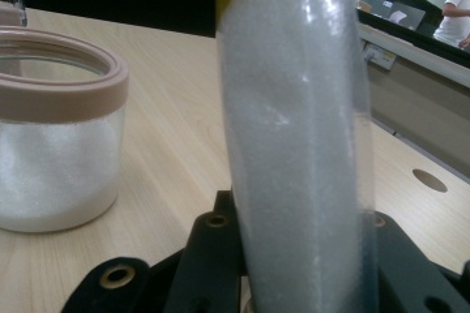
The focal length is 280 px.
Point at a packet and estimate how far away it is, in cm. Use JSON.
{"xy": [299, 157], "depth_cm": 6.0}
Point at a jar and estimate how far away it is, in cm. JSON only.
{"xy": [45, 131], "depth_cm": 12.8}
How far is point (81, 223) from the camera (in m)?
0.174
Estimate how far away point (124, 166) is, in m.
0.232
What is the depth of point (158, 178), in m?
0.233
